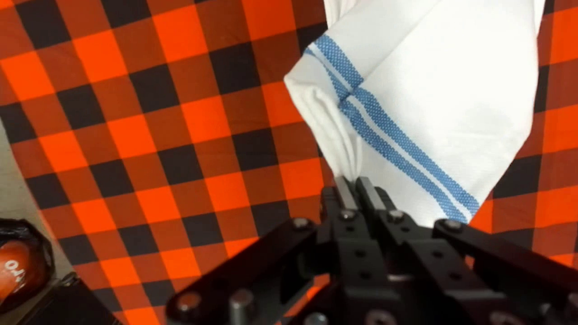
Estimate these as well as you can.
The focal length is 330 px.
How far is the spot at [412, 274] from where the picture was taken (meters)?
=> 0.101 m
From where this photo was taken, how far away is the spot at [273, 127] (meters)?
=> 0.319 m
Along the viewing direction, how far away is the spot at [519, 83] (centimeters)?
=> 19.3 cm
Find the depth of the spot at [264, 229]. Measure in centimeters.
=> 36.5 cm
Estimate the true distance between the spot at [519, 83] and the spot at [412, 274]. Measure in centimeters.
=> 15.6 cm
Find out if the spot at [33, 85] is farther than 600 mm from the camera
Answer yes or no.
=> no
